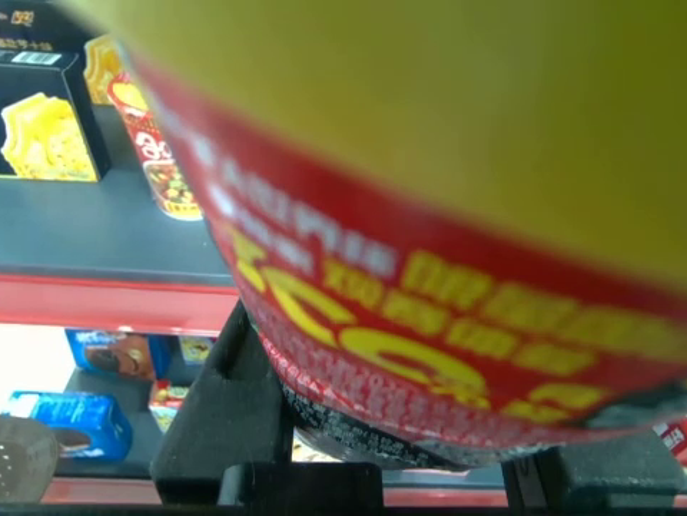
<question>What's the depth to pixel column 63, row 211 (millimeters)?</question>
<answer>387 millimeters</answer>
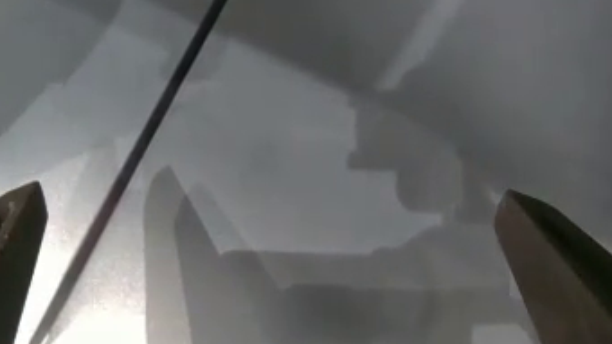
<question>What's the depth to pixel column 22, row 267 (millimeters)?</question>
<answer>105 millimeters</answer>
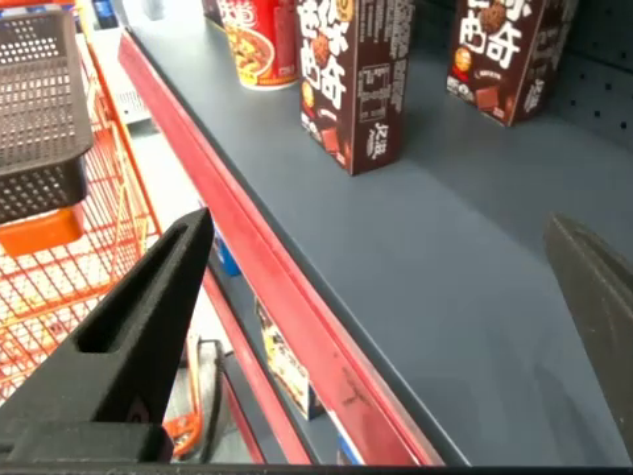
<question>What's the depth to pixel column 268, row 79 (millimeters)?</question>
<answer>455 millimeters</answer>
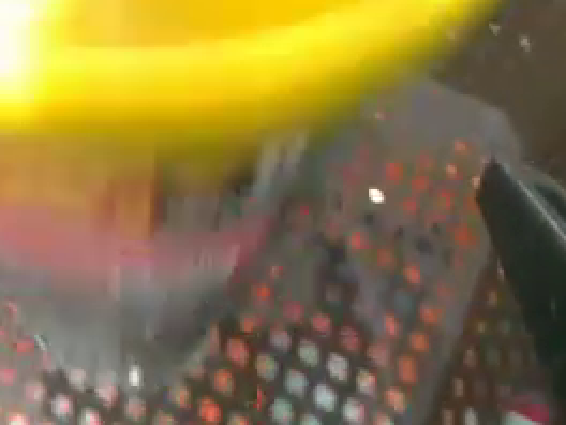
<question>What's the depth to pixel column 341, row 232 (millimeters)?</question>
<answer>265 millimeters</answer>
